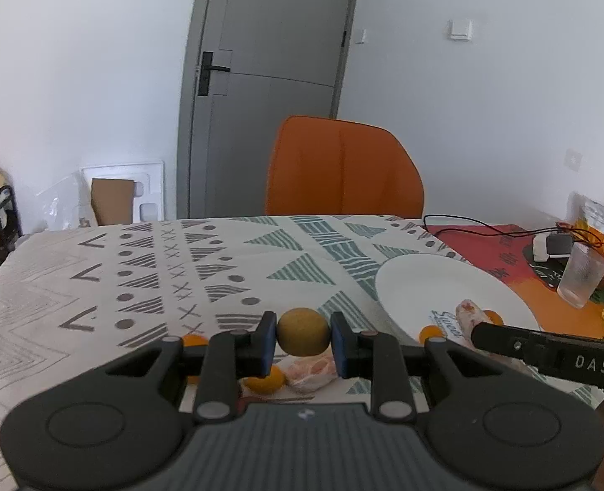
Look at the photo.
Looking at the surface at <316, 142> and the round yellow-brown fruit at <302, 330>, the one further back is the surface at <316, 142>.
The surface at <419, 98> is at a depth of 1124 mm.
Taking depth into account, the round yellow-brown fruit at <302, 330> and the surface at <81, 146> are 1669 mm apart.
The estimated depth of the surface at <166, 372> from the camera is 73 mm.
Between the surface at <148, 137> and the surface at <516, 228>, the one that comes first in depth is the surface at <516, 228>.
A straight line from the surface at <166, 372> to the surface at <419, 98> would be 1339 mm long.
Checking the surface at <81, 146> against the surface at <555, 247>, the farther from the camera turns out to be the surface at <81, 146>.
